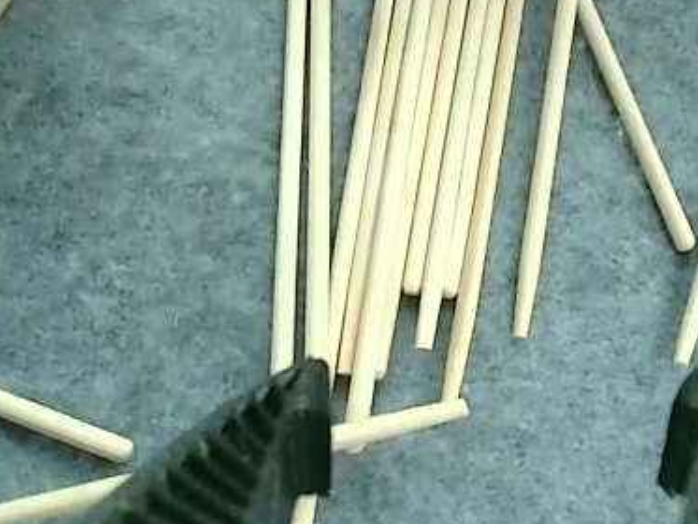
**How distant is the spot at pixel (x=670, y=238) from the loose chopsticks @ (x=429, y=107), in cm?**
7.7 centimetres

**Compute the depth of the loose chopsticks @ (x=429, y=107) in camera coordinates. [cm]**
23.7 centimetres

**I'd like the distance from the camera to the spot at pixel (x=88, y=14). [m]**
0.238 metres

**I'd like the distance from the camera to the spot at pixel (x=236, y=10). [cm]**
24.2 centimetres

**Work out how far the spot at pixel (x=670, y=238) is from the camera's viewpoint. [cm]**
23.0 centimetres

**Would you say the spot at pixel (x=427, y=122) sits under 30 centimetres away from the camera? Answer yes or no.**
Yes

